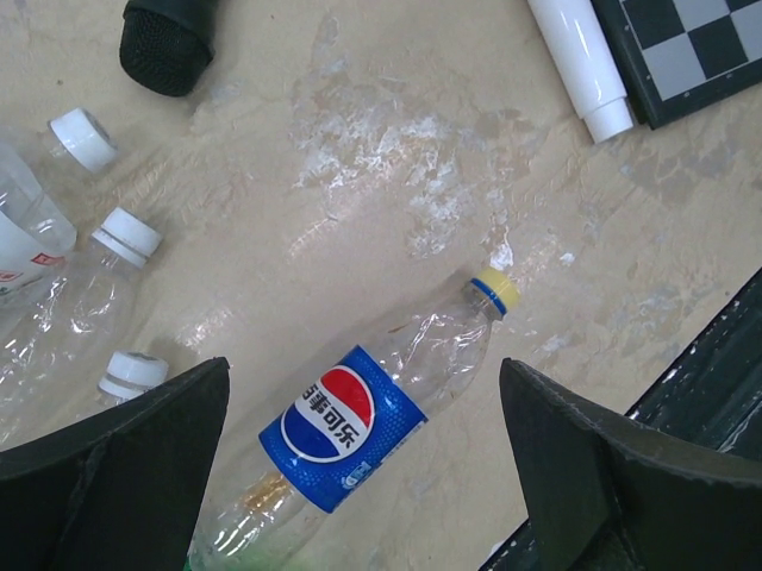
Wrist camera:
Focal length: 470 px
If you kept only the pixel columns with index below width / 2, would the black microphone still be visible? yes
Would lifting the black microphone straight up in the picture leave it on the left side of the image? yes
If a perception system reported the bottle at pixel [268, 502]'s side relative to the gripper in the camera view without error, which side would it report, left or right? left
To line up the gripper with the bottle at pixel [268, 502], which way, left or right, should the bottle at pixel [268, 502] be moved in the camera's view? right
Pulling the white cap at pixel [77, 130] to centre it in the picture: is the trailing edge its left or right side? left
